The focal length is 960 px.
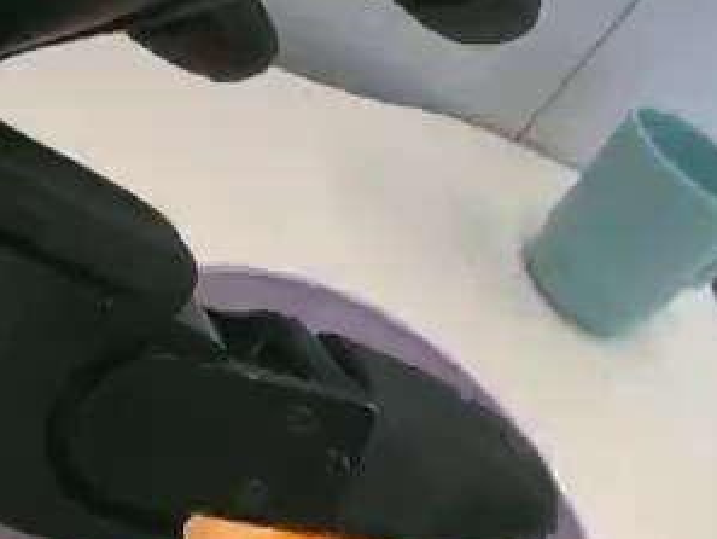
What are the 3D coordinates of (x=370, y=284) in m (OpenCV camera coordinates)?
(0.005, 0.006, 0.446)

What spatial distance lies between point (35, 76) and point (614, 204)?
0.281 metres

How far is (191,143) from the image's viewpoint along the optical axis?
0.444 m

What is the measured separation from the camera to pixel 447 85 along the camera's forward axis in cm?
58.7

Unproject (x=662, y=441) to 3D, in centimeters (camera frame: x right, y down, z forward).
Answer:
(15.5, 8.7, 49.5)

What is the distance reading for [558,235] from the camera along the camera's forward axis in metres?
0.507

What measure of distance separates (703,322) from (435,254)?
0.226 meters

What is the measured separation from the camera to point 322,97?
0.546 metres

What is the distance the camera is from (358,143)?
1.749ft

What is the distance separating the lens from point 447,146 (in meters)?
0.591

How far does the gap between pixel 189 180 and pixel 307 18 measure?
15.6 centimetres

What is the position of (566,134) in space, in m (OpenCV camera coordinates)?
(0.137, -0.090, 0.628)

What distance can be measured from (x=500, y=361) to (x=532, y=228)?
13.9cm

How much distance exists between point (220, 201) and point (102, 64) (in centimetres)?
9.5

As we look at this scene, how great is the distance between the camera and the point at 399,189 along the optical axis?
52.3 cm

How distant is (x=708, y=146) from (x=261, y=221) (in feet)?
0.835

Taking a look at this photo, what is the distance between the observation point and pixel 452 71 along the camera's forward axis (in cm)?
57.5

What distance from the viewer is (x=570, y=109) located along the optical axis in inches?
23.88
